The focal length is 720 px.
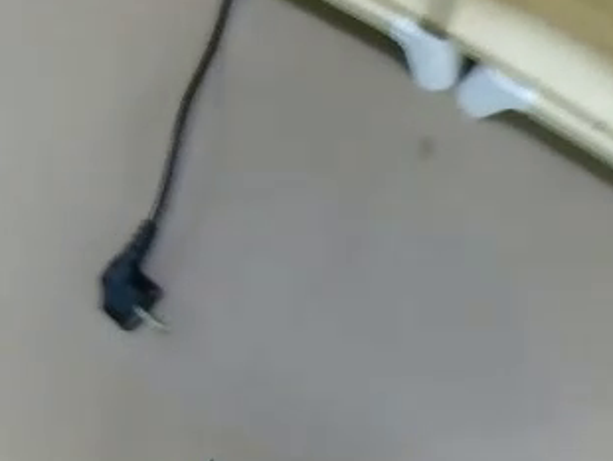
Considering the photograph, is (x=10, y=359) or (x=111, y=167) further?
(x=111, y=167)

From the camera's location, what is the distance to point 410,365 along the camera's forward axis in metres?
0.452

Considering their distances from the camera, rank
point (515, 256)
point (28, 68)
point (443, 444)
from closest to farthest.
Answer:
point (443, 444) < point (515, 256) < point (28, 68)

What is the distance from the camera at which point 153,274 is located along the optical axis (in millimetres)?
471

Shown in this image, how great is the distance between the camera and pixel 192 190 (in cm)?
48.5

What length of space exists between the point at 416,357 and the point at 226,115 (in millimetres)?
211

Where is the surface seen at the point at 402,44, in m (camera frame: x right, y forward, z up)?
(0.068, 0.512, 0.137)

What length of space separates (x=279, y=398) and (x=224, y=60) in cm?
24.2

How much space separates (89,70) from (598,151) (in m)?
0.366

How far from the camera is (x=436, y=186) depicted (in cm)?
48.3

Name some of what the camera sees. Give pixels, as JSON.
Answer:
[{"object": "cable", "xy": [188, 97]}]

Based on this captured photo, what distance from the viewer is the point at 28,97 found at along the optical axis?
50.8 centimetres

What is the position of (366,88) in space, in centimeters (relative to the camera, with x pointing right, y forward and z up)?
(4.1, 50.3, 10.2)

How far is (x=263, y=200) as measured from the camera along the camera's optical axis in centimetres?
48.2

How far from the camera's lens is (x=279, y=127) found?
1.628 feet

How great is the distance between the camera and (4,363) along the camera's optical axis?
0.457m

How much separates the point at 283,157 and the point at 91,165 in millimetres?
136

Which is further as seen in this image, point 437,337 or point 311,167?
point 311,167
